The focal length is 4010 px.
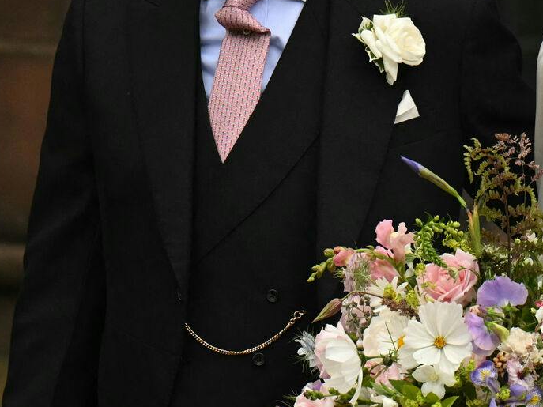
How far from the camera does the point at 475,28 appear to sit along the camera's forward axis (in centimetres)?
651

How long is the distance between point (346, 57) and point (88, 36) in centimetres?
48

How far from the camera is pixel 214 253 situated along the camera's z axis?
6277 millimetres

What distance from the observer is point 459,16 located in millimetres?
6503

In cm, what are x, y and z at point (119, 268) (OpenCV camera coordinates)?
(-24, 10, 641)

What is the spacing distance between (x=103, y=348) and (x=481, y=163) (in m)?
0.67

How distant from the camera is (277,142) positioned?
248 inches

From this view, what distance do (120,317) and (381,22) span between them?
63cm

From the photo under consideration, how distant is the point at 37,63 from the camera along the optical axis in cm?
1073

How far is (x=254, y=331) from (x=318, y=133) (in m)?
0.33

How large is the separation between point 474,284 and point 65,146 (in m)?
1.16

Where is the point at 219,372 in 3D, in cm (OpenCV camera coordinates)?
(-8, 26, 624)

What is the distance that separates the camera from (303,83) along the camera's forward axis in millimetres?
6363

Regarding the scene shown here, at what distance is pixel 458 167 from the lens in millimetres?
6481

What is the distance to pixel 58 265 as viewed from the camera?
6552 mm

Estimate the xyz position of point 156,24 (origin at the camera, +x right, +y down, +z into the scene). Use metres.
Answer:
(-0.19, -0.29, 6.52)

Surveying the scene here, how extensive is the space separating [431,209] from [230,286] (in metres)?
0.36

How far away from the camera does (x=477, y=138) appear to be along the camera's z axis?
6257 mm
